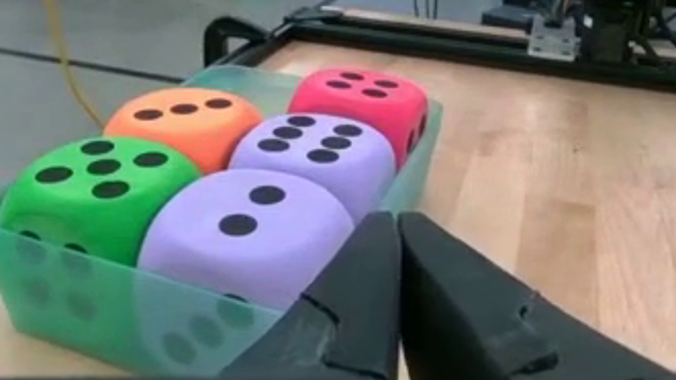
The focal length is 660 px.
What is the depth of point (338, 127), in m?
0.382
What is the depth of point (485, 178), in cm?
50.6
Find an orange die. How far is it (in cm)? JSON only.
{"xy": [192, 119], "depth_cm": 38.5}
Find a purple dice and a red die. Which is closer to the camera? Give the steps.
Purple dice: pixel (329, 150), depth ≈ 35.6 cm
Red die: pixel (364, 95), depth ≈ 42.2 cm
Comparison: 35.6 < 42.2
Closer: purple dice
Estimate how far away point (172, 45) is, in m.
3.330
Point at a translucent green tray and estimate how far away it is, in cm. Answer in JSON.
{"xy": [137, 319], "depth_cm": 29.7}
